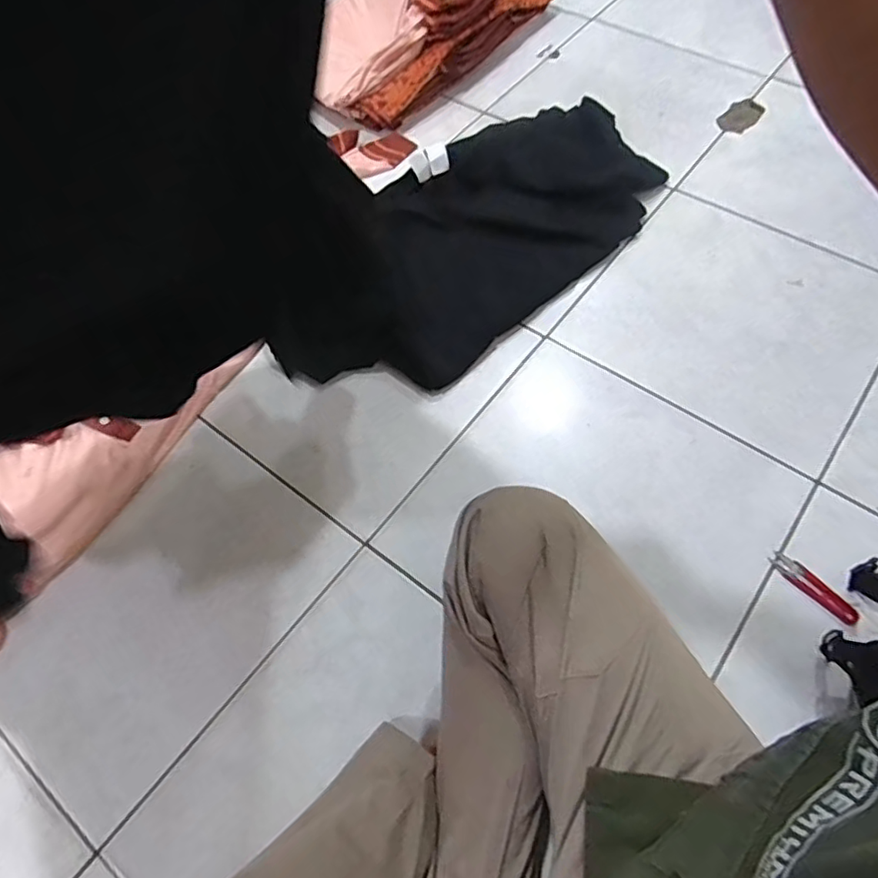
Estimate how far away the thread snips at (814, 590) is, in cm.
68.7
